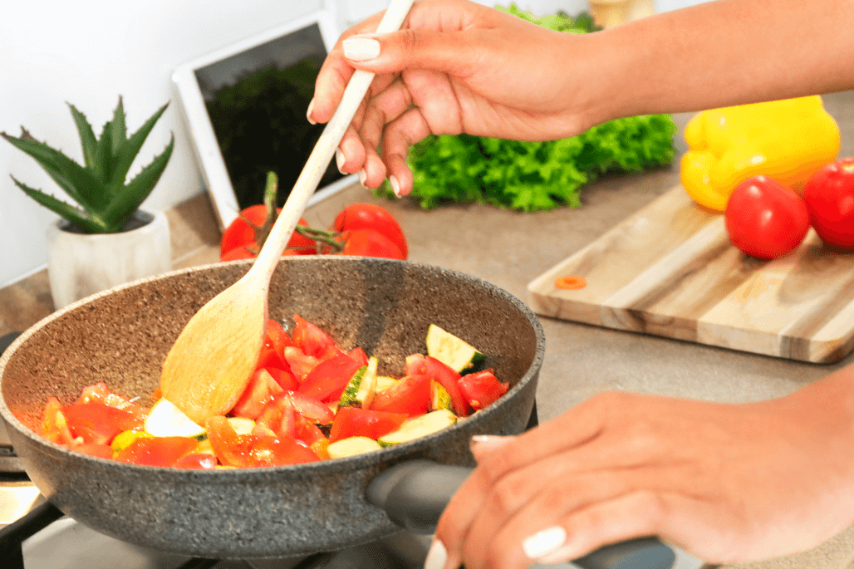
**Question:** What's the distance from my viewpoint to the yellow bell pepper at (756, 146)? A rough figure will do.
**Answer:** 97 centimeters

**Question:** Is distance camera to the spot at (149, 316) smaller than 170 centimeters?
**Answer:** yes

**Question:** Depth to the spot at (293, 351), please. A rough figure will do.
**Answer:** 71 centimeters

